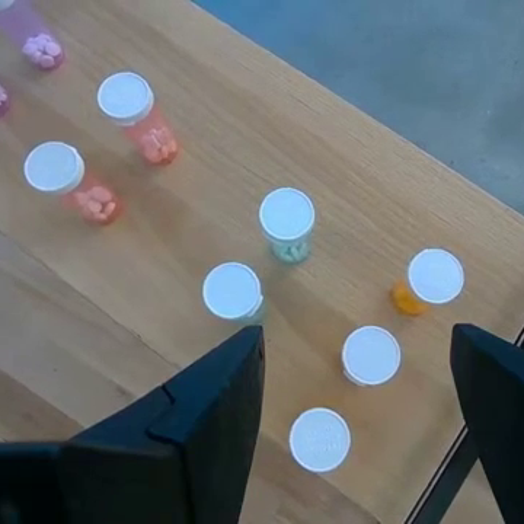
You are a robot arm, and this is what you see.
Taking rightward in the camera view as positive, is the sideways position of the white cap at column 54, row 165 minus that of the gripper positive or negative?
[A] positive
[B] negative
B
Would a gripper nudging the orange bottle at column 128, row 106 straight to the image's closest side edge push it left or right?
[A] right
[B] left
B
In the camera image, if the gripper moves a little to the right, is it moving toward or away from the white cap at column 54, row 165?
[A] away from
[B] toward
A
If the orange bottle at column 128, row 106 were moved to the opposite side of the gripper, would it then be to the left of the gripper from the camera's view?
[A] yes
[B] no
B
